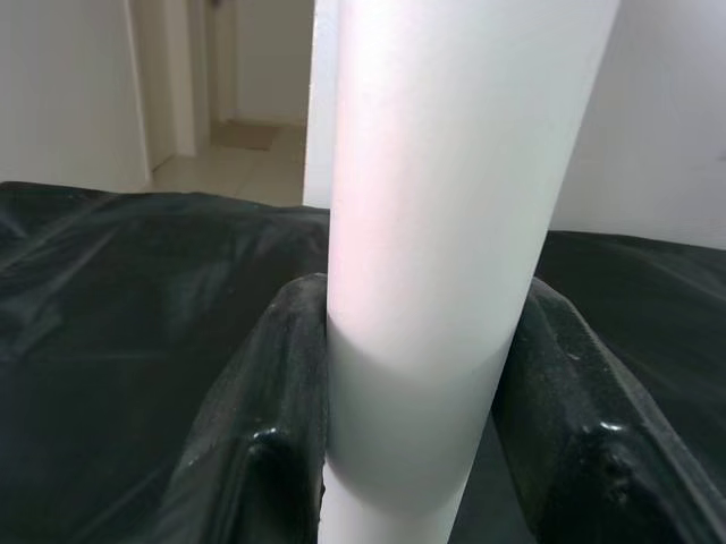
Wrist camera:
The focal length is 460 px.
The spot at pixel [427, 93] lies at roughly 56 mm from the camera.
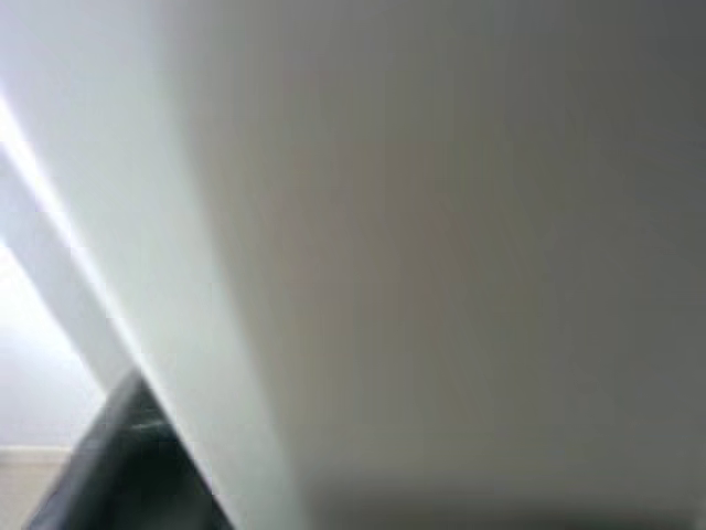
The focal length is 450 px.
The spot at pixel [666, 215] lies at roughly 32 mm from the camera.
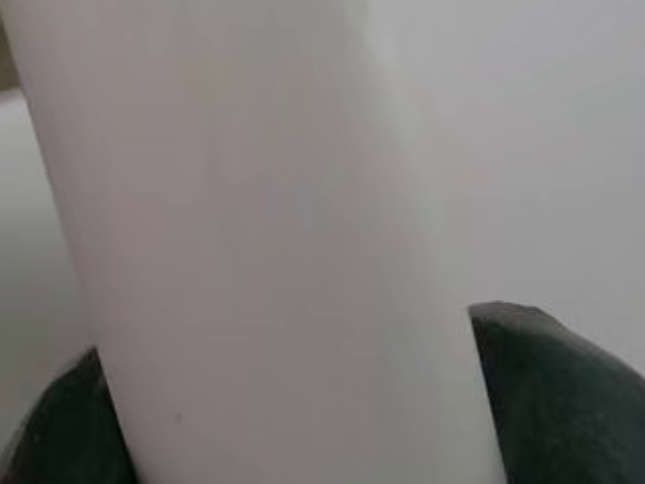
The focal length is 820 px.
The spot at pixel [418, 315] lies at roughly 68 mm from the camera.
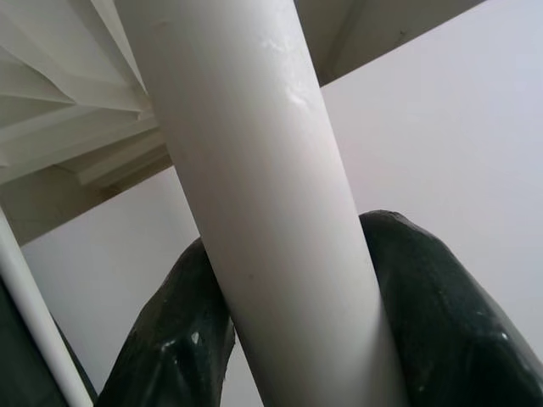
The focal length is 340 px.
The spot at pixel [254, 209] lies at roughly 61 mm from the camera.
